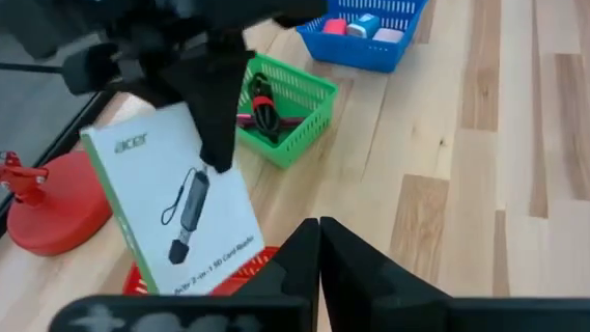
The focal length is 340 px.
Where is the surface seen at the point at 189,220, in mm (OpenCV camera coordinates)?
(-67, 35, 211)

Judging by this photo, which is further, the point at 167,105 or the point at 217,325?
the point at 167,105

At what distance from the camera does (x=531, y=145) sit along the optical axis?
36.3cm

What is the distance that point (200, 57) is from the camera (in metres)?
0.183

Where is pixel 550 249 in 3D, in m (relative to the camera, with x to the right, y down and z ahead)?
(0.229, 0.075, 0.299)

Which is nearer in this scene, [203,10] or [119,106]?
[203,10]

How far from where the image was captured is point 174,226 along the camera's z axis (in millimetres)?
204

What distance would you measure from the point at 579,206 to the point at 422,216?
141mm

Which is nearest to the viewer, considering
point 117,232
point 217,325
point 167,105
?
point 217,325

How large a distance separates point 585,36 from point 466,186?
28.5 cm

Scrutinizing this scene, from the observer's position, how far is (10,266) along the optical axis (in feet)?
1.345

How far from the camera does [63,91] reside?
2.213 meters

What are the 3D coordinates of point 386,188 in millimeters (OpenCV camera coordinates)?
(99, 25, 368)

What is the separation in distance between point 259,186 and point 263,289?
34.5 centimetres

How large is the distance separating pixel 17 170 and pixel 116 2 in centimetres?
33.4

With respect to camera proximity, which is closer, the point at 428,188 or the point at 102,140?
the point at 102,140

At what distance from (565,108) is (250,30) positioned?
48.0 centimetres

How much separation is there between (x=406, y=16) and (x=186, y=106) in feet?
1.317

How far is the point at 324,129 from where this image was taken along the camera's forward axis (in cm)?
42.9

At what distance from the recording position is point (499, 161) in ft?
1.179

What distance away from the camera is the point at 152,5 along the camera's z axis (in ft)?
0.582

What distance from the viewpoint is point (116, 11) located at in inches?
6.54

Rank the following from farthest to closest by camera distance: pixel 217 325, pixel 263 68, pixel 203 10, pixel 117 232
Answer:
pixel 263 68, pixel 117 232, pixel 203 10, pixel 217 325
